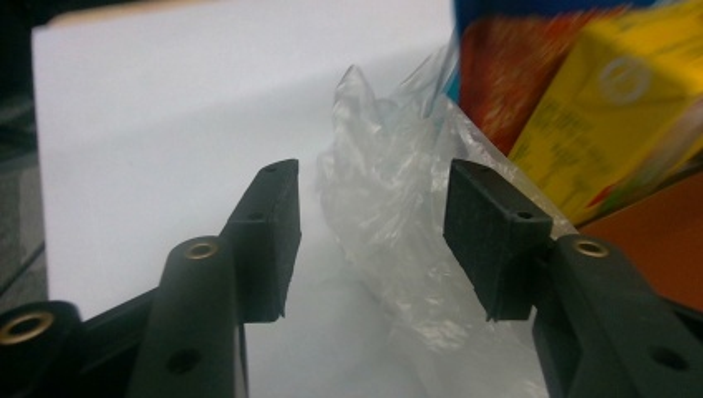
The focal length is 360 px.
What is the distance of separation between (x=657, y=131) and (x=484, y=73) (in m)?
0.063

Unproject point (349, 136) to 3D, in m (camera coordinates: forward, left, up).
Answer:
(0.230, 0.000, 0.039)

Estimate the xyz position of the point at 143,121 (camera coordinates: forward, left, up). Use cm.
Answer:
(23.3, 13.5, 5.0)

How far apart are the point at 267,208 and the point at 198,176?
0.146m

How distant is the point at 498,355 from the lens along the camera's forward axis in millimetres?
155

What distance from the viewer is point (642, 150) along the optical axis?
0.384ft

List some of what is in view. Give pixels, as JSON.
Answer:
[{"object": "clear plastic bag", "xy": [398, 216]}]

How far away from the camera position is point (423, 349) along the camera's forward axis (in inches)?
6.18

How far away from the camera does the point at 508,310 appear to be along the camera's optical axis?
0.083m

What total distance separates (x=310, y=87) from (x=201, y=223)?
0.435ft

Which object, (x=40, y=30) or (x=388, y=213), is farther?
(x=40, y=30)

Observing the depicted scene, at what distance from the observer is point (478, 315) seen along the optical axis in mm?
164

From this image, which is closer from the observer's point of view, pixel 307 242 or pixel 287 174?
pixel 287 174

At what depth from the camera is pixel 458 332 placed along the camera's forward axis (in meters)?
0.161

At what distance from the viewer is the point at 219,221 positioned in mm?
192

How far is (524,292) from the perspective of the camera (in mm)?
81

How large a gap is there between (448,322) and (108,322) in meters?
0.137

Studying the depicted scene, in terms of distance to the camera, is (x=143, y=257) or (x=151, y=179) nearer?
(x=143, y=257)
